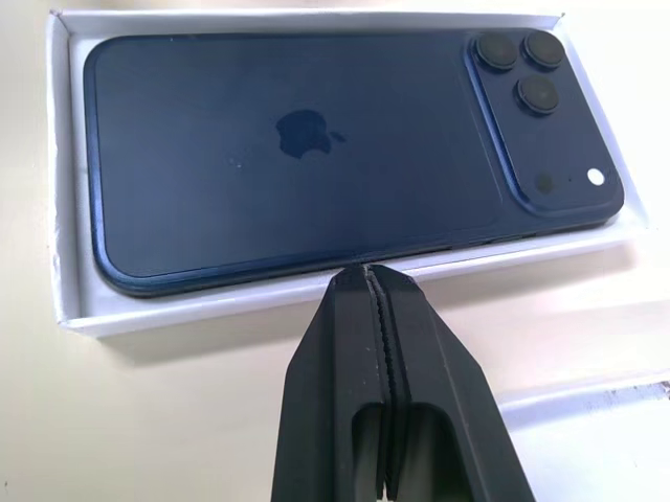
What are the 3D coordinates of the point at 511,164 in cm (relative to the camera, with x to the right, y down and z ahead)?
(5.7, -2.7, 12.9)

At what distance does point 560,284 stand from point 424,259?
5.2 cm

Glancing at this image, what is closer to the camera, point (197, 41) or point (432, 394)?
point (432, 394)

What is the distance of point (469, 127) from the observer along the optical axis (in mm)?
130

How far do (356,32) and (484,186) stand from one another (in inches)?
2.55

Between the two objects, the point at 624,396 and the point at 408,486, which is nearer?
the point at 408,486

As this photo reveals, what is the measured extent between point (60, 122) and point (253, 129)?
0.050 metres

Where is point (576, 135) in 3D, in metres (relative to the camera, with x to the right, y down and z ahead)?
(0.083, -0.039, 0.137)

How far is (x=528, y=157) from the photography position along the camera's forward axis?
131mm

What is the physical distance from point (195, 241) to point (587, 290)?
0.124 metres

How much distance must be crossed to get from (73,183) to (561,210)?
0.460ft

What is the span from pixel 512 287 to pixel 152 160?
0.112m

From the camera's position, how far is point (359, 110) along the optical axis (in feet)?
0.403

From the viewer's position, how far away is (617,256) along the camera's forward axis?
0.140 metres

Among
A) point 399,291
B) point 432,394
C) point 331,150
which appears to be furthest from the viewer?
point 331,150

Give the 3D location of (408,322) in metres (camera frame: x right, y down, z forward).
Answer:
(0.014, 0.012, 0.071)

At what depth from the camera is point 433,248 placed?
0.116m

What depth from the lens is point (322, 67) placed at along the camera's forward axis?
125mm

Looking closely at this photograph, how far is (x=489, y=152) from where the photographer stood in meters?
0.129

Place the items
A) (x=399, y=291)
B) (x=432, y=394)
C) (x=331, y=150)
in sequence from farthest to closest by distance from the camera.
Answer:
(x=331, y=150) → (x=399, y=291) → (x=432, y=394)

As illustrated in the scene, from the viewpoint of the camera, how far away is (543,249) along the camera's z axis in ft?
0.413

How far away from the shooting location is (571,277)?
13.5 centimetres

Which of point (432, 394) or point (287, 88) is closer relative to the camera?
point (432, 394)
